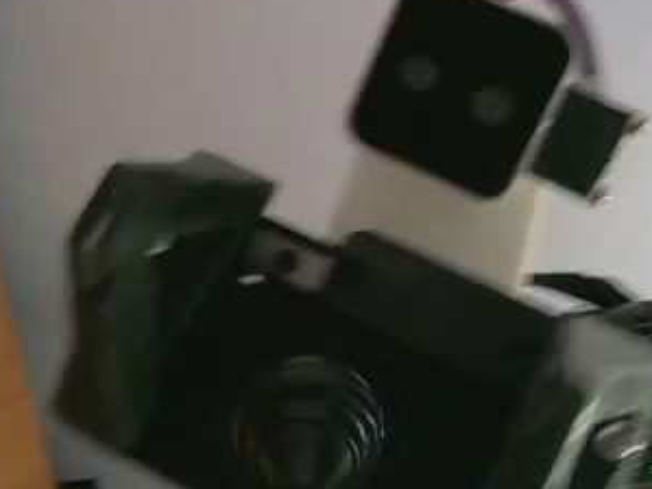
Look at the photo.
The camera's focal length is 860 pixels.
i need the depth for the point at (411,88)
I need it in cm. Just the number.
20

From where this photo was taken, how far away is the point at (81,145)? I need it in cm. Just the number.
75

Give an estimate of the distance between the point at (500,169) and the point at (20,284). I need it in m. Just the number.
0.62

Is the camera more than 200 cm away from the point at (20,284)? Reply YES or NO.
NO

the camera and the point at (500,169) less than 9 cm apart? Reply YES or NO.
NO

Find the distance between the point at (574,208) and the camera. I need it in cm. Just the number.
72

